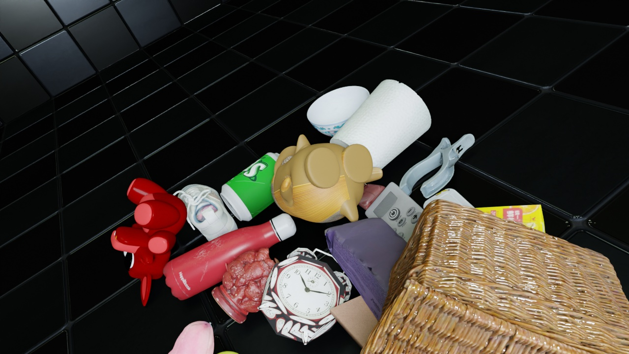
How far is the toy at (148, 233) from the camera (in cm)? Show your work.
Edge pixels: (183, 203), (141, 301)
Actual size ~ 20.4 cm
Apparent size = sqrt((183 - 141)**2 + (301 - 203)**2) = 107 px
Focal length ~ 450 px
Distance = focal length * actual size / apparent size = 450 * 20.4 / 107 = 85.8 cm
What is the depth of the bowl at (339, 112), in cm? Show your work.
Edge pixels: (361, 86), (320, 132)
Actual size ~ 13.8 cm
Apparent size = sqrt((361 - 320)**2 + (132 - 86)**2) = 62 px
Distance = focal length * actual size / apparent size = 450 * 13.8 / 62 = 100.2 cm
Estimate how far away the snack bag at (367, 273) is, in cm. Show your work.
Edge pixels: (325, 230), (382, 311)
Actual size ~ 13.9 cm
Apparent size = sqrt((382 - 325)**2 + (311 - 230)**2) = 99 px
Distance = focal length * actual size / apparent size = 450 * 13.9 / 99 = 63.2 cm
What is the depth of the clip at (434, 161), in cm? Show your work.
Edge pixels: (407, 195), (473, 135)
Actual size ~ 16.0 cm
Apparent size = sqrt((473 - 407)**2 + (195 - 135)**2) = 89 px
Distance = focal length * actual size / apparent size = 450 * 16.0 / 89 = 80.9 cm
